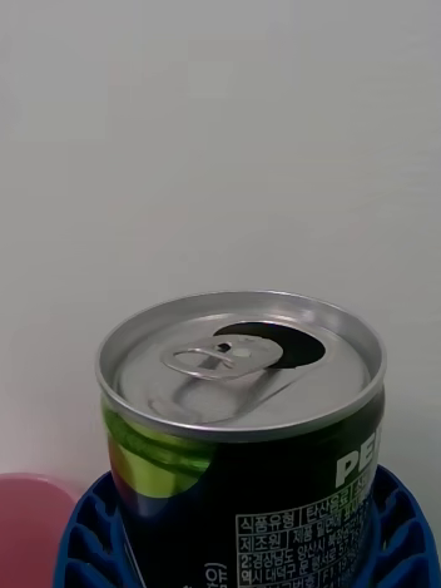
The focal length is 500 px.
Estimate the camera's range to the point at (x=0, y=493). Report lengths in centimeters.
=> 31.2 cm
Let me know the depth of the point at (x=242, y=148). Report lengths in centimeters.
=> 19.9 cm
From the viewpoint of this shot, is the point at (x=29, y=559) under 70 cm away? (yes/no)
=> yes
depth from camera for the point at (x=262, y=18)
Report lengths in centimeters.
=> 18.5 cm
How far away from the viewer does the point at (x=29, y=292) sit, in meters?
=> 0.272 m
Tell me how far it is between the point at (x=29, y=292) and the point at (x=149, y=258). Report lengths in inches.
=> 3.3 in
